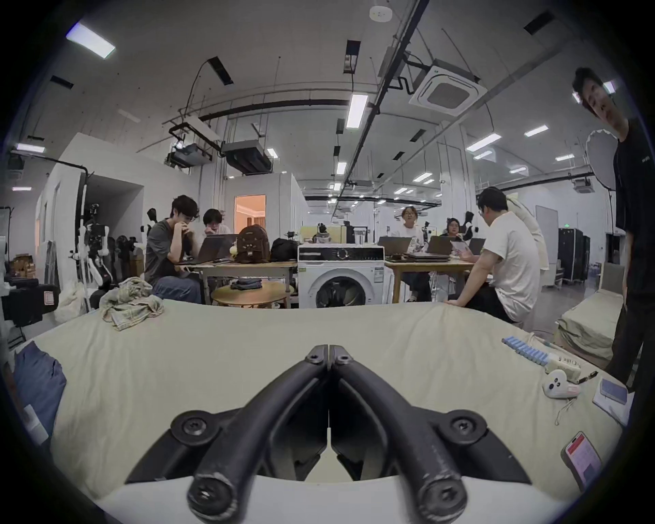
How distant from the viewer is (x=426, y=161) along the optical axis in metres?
6.120

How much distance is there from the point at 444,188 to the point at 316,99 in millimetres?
5009

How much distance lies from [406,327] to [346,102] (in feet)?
13.317

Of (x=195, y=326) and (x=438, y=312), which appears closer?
(x=195, y=326)

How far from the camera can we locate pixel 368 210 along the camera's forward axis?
7666 mm

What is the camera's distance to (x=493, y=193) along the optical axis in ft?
2.852

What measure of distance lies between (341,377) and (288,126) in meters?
7.166

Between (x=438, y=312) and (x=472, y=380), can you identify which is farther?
(x=438, y=312)

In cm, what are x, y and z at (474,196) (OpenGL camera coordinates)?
(488.3, 218.0, -502.6)

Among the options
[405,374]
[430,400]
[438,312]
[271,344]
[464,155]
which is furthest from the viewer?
[464,155]

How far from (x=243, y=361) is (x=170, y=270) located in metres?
1.322

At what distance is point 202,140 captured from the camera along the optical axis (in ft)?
13.727

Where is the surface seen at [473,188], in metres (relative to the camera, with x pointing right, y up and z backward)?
(4.887, 2.477, -4.994)

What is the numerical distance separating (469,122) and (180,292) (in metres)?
8.064

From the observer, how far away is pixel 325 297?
1.331m

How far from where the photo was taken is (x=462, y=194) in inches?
200.56

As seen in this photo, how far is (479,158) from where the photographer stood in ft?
16.192

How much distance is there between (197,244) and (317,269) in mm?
1074

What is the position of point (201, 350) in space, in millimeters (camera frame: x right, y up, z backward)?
(-371, -261, -457)

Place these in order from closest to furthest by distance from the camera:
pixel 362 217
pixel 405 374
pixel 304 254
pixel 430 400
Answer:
pixel 430 400, pixel 405 374, pixel 304 254, pixel 362 217

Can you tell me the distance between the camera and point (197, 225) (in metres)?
5.074

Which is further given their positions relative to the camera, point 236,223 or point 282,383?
point 236,223

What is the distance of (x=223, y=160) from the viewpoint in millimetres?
5238
